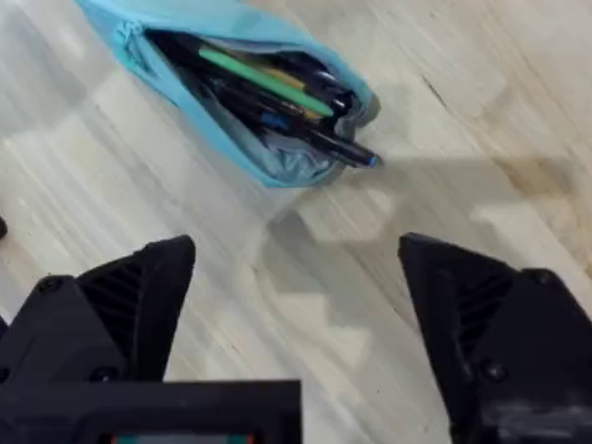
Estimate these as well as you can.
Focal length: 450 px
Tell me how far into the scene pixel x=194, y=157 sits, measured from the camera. Around 0.395 meters.
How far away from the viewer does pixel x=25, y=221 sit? Around 0.431 meters.
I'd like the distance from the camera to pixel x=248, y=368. Around 0.413 meters.
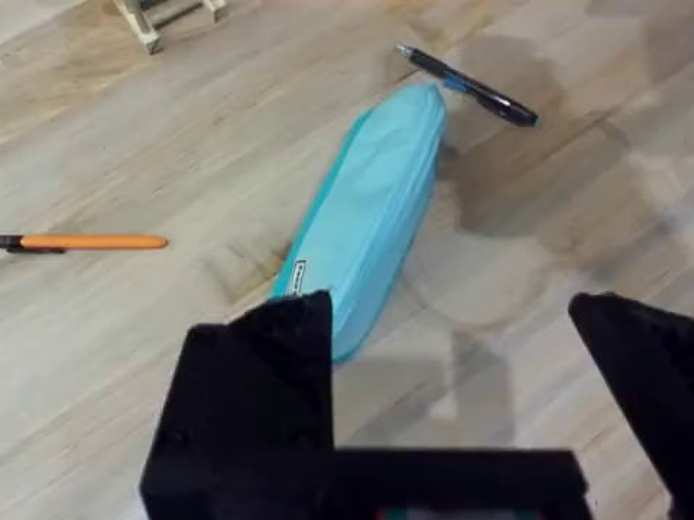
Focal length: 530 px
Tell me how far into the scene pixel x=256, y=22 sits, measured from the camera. Around 0.490 meters.
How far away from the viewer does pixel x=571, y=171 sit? Around 0.472 meters.
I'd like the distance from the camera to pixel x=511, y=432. Around 0.411 meters.
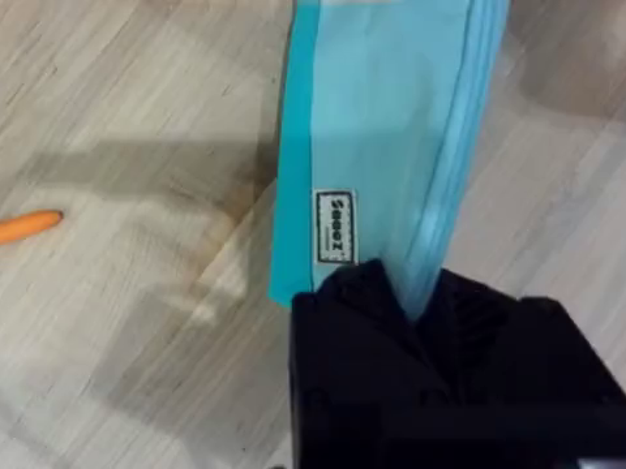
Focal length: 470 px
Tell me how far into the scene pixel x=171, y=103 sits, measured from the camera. Around 0.237 meters.
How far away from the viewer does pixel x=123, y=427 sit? Around 0.239 meters.
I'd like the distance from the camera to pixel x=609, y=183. Around 0.295 meters.
